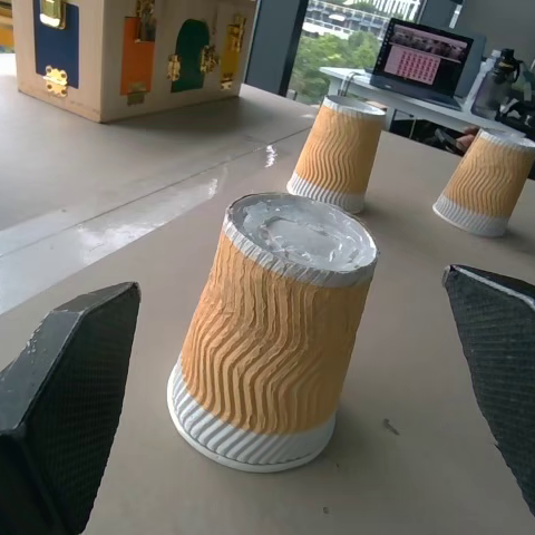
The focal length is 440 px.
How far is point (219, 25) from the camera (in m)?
0.54
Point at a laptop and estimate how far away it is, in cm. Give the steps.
Position in the image: (434, 52)
Edge pixels: (380, 51), (463, 72)
Span in pixels = sqrt((463 - 380)**2 + (72 - 51)**2) = 86 px
Actual span ~ 27.5 cm
Depth = focal length * actual span / span in pixels = 440 * 27.5 / 86 = 140.7 cm
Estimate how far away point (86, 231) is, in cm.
27.2
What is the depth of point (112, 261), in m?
0.25
